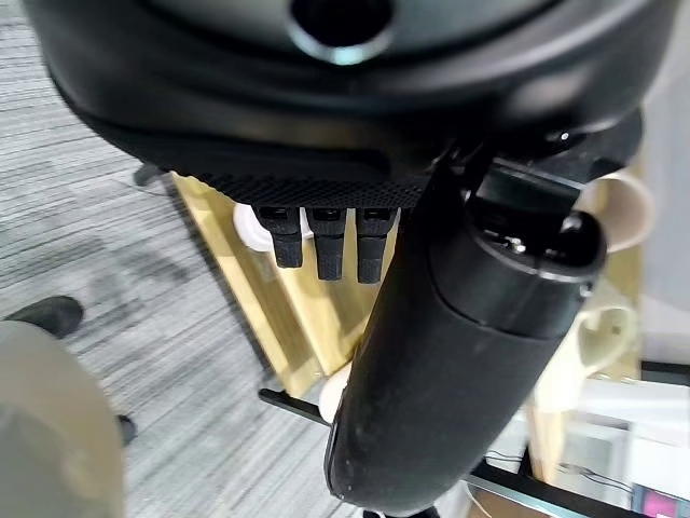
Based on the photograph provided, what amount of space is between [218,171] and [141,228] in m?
0.675

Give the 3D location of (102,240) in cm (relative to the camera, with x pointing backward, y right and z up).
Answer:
(-57.4, -45.1, 5.4)

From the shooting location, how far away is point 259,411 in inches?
31.25

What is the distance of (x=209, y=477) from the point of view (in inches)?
27.77

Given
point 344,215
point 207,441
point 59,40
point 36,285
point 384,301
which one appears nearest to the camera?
point 59,40

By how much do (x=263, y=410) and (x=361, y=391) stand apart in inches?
32.59

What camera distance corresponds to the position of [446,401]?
0.219 ft

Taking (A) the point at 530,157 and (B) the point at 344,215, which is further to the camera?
(B) the point at 344,215

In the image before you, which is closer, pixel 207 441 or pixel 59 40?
pixel 59 40

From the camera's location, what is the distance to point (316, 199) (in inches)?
3.45

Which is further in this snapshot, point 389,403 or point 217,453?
point 217,453

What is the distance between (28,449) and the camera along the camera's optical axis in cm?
18.0

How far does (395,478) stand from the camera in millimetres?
80

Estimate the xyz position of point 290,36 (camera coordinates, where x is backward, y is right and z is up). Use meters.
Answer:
(-0.041, -0.009, 0.029)

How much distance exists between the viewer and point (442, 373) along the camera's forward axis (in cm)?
6.4

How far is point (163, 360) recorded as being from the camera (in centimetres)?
64.1

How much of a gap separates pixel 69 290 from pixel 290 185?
2.159ft

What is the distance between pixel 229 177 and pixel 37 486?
231 millimetres

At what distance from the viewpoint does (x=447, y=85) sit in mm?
45

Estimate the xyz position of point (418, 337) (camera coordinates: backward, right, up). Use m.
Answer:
(-0.063, 0.011, -0.013)

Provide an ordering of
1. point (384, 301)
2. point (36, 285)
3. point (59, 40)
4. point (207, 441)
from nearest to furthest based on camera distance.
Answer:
point (59, 40)
point (384, 301)
point (36, 285)
point (207, 441)

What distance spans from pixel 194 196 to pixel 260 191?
23.20 inches
